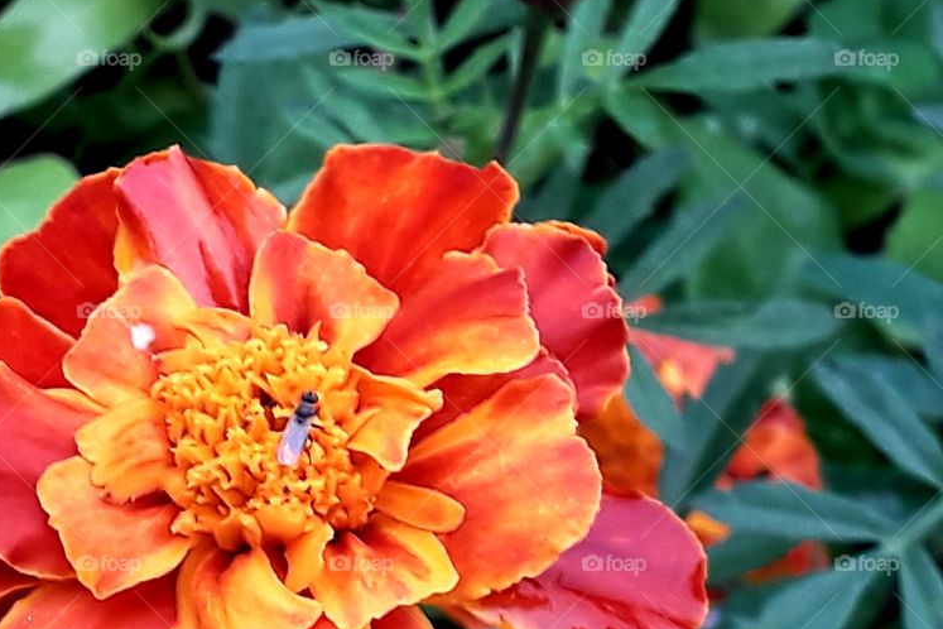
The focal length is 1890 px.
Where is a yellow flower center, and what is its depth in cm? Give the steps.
Position in the image: (250, 435)
Edges: (207, 344), (311, 528)
Size in the image = sqrt((311 - 207)**2 + (528 - 344)**2) = 211 px
Real size ~ 1.4 cm
Distance = focal length * real size / size in the image = 1890 * 1.4 / 211 = 12.5 cm
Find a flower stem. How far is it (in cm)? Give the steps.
Position in the image: (520, 83)
Edges: (501, 163), (539, 11)
Size in the image = sqrt((539 - 501)**2 + (163 - 11)**2) = 157 px
Real size ~ 1.3 cm
Distance = focal length * real size / size in the image = 1890 * 1.3 / 157 = 15.6 cm
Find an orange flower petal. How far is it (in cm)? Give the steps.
Position in the image: (612, 590)
Edges: (476, 618), (706, 560)
Size in the image = sqrt((706 - 476)**2 + (618 - 560)**2) = 237 px
Real size ~ 1.6 cm
Distance = focal length * real size / size in the image = 1890 * 1.6 / 237 = 12.8 cm
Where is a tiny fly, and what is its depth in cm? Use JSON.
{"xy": [298, 430], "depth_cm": 12.0}
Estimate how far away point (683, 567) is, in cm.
12.8
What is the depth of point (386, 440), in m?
0.121
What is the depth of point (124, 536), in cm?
12.1
